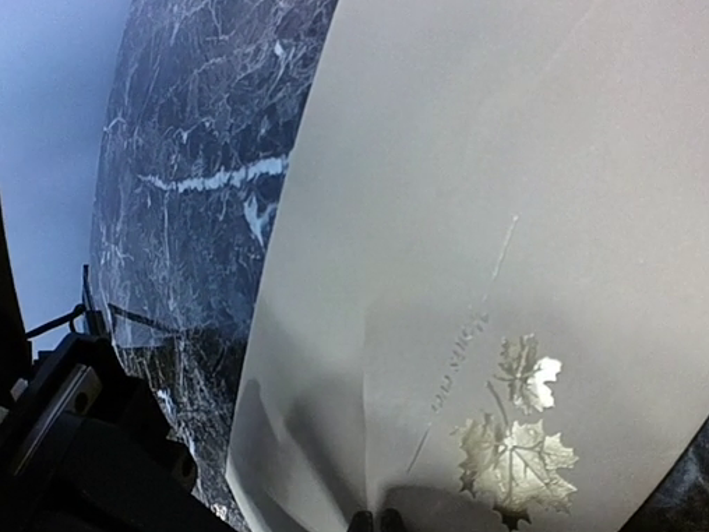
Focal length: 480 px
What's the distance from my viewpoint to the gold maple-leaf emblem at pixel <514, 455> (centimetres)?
approx. 7.1 centimetres
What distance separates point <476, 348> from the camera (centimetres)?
approx. 7.9 centimetres
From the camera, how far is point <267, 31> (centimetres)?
approx. 15.2 centimetres
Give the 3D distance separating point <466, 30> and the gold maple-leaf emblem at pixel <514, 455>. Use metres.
approx. 0.077 metres
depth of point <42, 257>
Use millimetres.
approx. 543 millimetres
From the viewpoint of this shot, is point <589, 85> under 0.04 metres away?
no
